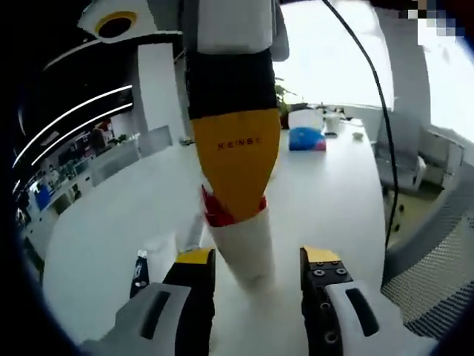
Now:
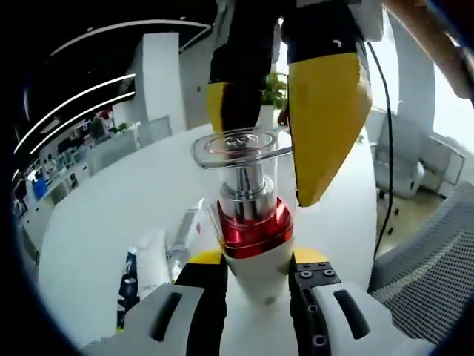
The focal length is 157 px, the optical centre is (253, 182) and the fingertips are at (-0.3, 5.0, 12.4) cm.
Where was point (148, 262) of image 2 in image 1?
[160, 264]
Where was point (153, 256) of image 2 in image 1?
[166, 258]
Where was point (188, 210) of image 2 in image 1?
[198, 212]
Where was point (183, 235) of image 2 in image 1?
[196, 235]
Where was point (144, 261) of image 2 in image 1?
[155, 263]
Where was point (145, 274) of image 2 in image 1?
[157, 277]
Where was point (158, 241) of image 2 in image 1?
[169, 243]
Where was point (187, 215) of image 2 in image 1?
[197, 217]
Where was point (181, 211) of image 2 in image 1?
[189, 214]
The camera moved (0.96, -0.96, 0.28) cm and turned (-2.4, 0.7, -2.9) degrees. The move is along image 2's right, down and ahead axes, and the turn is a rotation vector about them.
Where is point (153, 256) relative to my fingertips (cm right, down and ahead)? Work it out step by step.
Match in image 1: (166, 258)
Lens distortion: large, but it mostly cancels out here
Without the rotation = (166, 258) rotated by (2.4, -0.7, 2.9) degrees = (162, 246)
Disparity in y = 246 - 256 = -10 px
Pixels from centre = 246 - 182 = 64 px
Depth = (focal length * move down - pixels from centre * move ahead) / disparity = (157 * (-0.96) - 64 * 0.28) / (-10) = (-150.72 - 17.92) / (-10) = -168.64 / (-10) = 16.9 cm
Right of the camera ~ -13.9 cm
Down from the camera ~ 10.3 cm
From the fingertips = (right, down, depth) - fingertips = (-13.9, 10.3, 16.9) - (-0.3, 5.0, 12.4) = (-13.6, 5.3, 4.5) cm
Would closing now pinch that exact spot? no
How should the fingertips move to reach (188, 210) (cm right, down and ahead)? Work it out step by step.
Match in image 1: (198, 212)
Lens distortion: small
Without the rotation = (198, 212) rotated by (2.4, -0.7, 2.9) degrees = (195, 202)
Disparity in y = 202 - 210 = -8 px, too small to triangulate
Depth by eye ~ 23.6 cm
Right of the camera ~ -10.5 cm
Down from the camera ~ 4.5 cm
From the fingertips = (right, down, depth) - fingertips = (-10.5, 4.5, 23.6) - (-0.3, 5.0, 12.4) = (-10.2, -0.5, 11.2) cm
Would closing now pinch that exact spot? no
